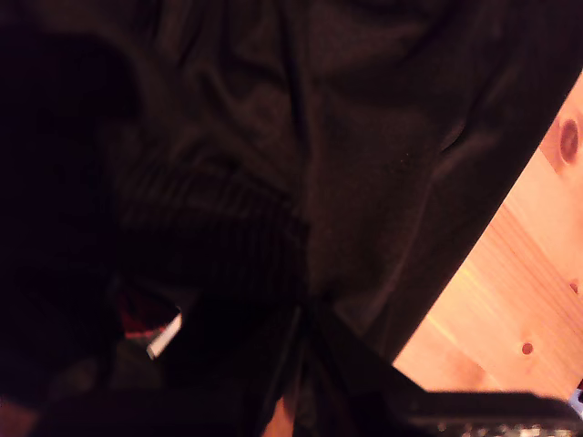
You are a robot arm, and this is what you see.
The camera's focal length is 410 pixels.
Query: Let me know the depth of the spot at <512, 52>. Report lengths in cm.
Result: Around 28.8 centimetres
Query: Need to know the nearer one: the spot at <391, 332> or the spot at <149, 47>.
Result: The spot at <149, 47>
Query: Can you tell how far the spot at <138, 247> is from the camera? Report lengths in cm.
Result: Around 21.0 centimetres
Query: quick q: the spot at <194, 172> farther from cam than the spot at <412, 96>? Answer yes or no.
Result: No
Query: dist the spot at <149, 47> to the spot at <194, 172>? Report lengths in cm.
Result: Around 6.3 centimetres
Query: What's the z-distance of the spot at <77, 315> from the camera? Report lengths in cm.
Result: Around 20.1 centimetres
